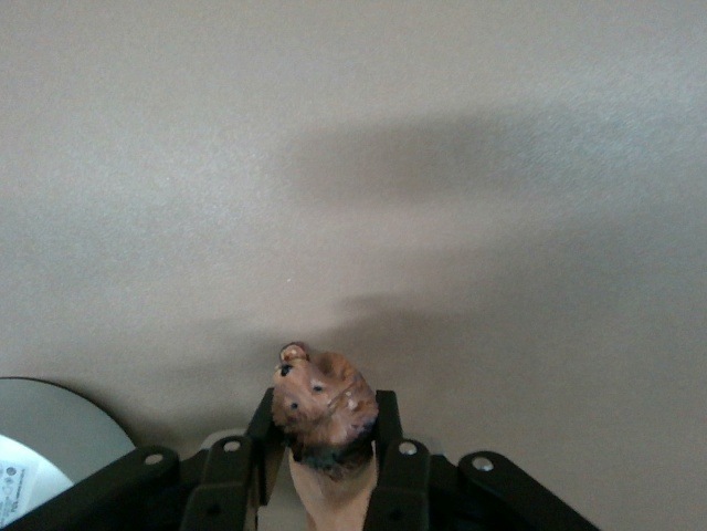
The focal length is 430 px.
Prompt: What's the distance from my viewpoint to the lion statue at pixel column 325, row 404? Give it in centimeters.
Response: Approximately 12.9 centimeters.

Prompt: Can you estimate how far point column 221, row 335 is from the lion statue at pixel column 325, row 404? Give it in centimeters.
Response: About 8.2 centimeters.

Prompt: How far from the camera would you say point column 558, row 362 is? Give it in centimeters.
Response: That's 19.5 centimeters.

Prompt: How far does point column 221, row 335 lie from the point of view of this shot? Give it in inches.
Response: The depth is 7.6 inches.

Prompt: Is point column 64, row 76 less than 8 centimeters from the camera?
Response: no

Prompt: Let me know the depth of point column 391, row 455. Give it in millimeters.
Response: Its depth is about 116 millimeters.

